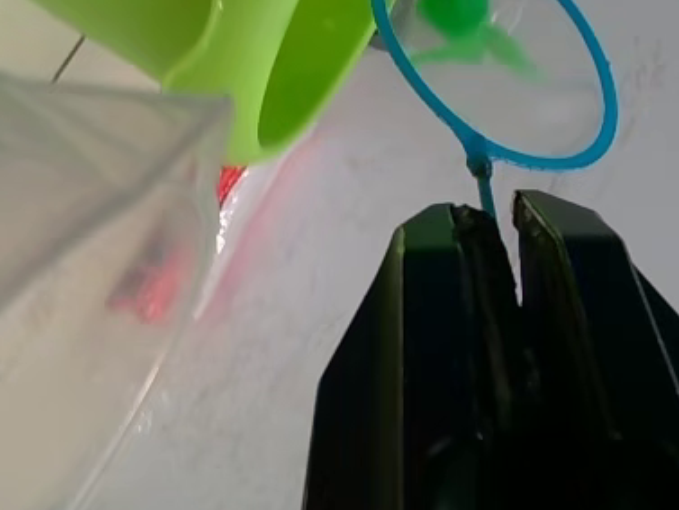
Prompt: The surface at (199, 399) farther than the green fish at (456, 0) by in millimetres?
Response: approx. 530 mm

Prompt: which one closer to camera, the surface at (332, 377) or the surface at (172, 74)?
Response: the surface at (332, 377)

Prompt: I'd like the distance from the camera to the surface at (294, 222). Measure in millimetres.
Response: approx. 717 mm

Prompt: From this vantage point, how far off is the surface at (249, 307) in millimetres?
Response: approx. 713 mm

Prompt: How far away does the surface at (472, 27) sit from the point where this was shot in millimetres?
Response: approx. 180 mm

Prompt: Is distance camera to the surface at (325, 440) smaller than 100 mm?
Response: yep

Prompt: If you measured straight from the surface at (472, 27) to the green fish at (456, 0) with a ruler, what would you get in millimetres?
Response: approx. 8 mm

